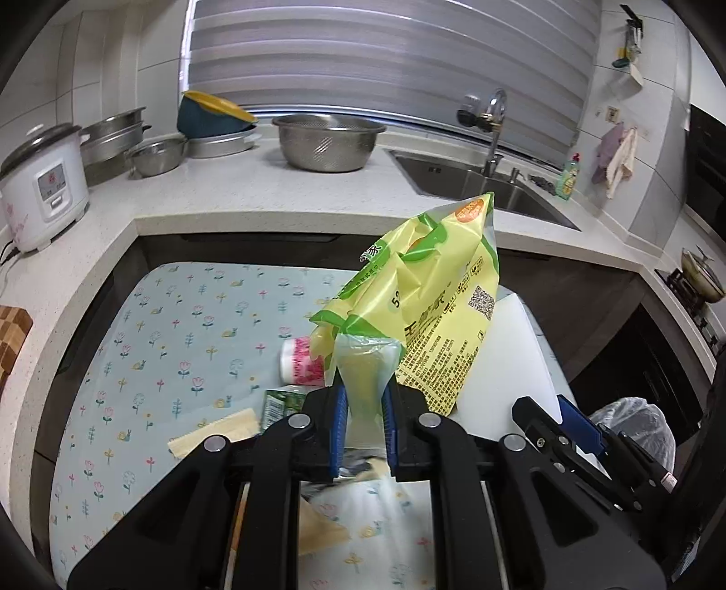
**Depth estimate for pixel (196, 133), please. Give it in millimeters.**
569

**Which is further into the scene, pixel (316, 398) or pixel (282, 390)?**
pixel (282, 390)

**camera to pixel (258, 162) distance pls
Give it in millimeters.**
611

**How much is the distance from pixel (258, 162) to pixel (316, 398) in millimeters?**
682

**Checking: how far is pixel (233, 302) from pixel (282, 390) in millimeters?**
178

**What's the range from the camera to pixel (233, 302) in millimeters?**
364

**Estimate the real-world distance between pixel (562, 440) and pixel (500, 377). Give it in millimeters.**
71

